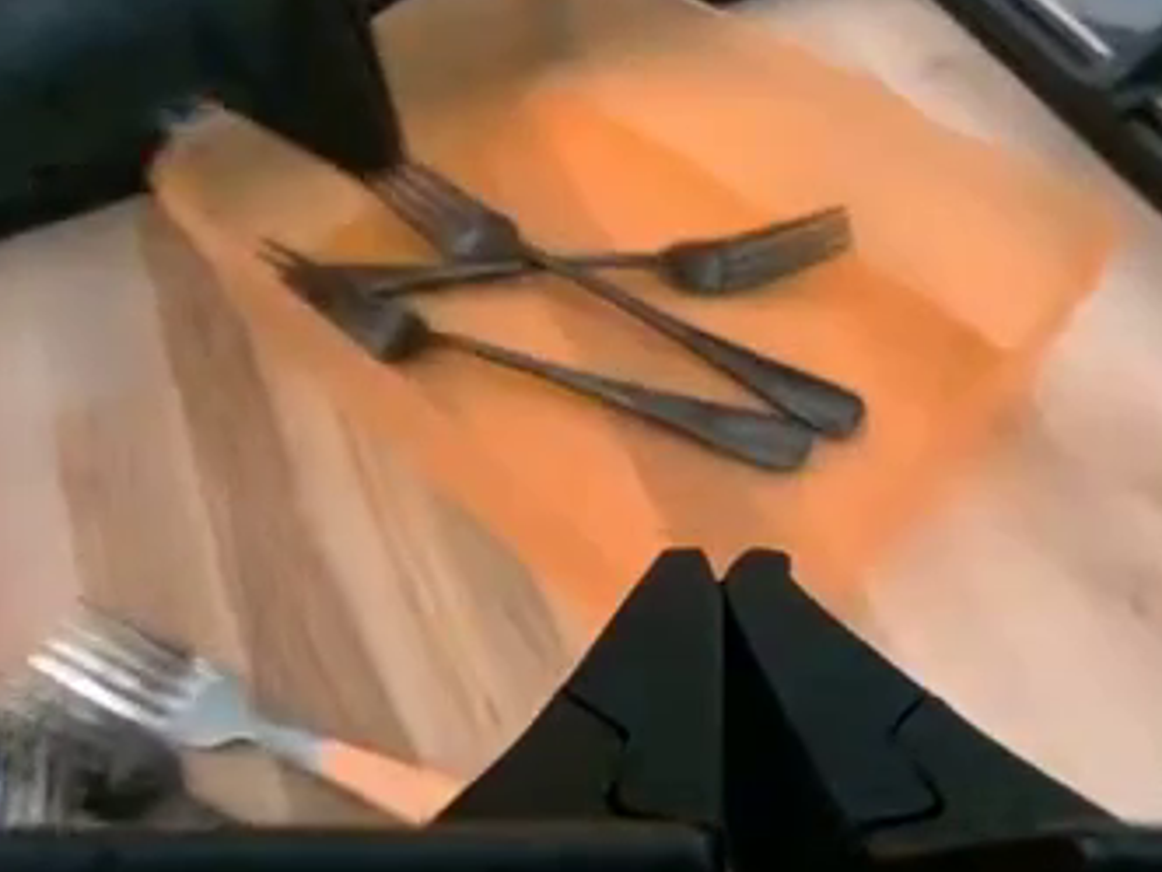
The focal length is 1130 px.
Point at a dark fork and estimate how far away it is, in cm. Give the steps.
Location: (390, 330)
Opposite edges: (290, 288), (800, 464)
Size in pixels = √((800 − 290)² + (464 − 288)²) = 540 px
Actual size ≈ 19.8 cm
Depth = focal length × actual size ÷ size in pixels = 1130 × 19.8 ÷ 540 = 41.4 cm
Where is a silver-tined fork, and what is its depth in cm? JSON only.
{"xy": [103, 660], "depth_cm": 33.7}
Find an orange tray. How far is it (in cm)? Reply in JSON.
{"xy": [607, 103], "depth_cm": 47.9}
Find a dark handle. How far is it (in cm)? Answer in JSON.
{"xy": [740, 432], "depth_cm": 37.3}
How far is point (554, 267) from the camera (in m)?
0.419
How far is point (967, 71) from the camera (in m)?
0.478
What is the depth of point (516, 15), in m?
0.482
